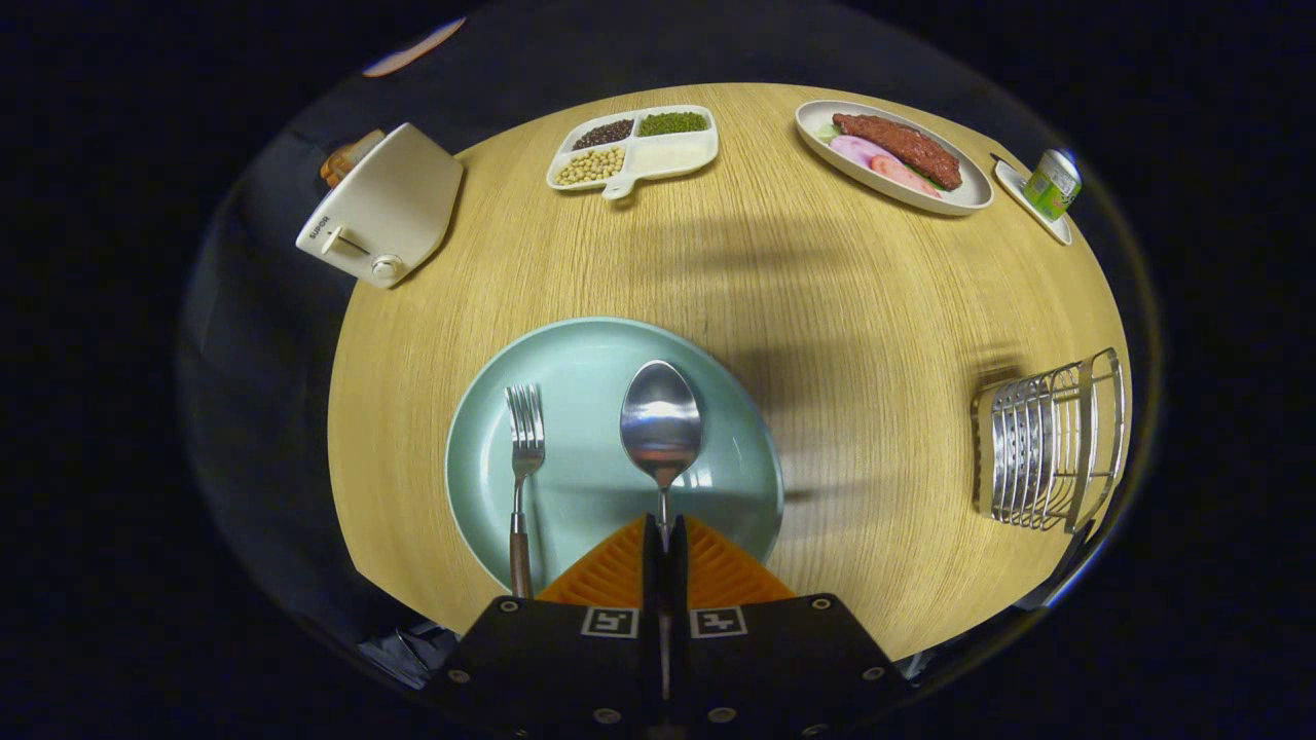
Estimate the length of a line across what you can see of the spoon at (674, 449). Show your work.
True span: about 3.6 cm
Opposite edges: (636, 464), (701, 439)
Span in pixels = sqrt((701 - 636)^2 + (464 - 439)^2) = 70 px
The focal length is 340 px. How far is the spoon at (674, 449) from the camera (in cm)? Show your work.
Distance = focal length * true span / span in pixels = 340 * 3.6 / 70 = 17.5 cm
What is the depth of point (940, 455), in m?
0.157
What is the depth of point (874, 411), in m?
0.174
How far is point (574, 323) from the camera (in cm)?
19.1
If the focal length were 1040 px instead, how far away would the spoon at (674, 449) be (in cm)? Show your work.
Distance = focal length * true span / span in pixels = 1040 * 3.6 / 70 = 53.5 cm
